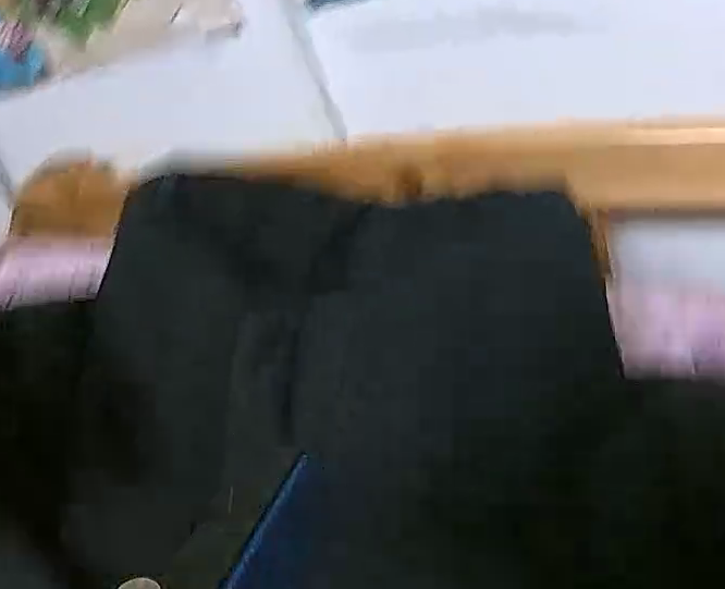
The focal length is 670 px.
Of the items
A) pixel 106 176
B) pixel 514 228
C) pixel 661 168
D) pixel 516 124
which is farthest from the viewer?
pixel 106 176

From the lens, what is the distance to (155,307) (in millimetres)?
284

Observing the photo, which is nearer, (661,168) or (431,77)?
(661,168)

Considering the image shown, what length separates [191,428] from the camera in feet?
0.898

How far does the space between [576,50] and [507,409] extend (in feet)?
0.902

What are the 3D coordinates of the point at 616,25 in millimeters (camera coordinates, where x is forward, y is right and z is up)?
(374, 151, 169)

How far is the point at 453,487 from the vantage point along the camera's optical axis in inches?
8.63

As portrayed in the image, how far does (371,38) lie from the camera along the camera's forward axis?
0.454 meters

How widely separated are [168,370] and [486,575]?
0.157 meters

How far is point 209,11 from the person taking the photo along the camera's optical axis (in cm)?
48.9

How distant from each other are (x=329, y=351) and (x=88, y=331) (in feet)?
0.418

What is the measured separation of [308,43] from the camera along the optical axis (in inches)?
18.82

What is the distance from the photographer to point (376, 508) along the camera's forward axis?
0.225 m

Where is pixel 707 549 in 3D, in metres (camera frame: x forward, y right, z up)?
(0.169, 0.097, -0.077)

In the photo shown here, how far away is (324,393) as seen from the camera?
0.839 feet

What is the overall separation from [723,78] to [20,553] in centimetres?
46.3

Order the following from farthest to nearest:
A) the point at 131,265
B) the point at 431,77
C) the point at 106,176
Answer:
the point at 106,176
the point at 431,77
the point at 131,265

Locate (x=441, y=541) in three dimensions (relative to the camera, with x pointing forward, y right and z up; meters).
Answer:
(0.209, 0.023, -0.080)

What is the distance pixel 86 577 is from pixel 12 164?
26.87 inches

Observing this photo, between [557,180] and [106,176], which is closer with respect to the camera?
[557,180]

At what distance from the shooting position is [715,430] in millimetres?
188

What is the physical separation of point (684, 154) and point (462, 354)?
213 millimetres

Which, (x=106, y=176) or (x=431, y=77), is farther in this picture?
(x=106, y=176)
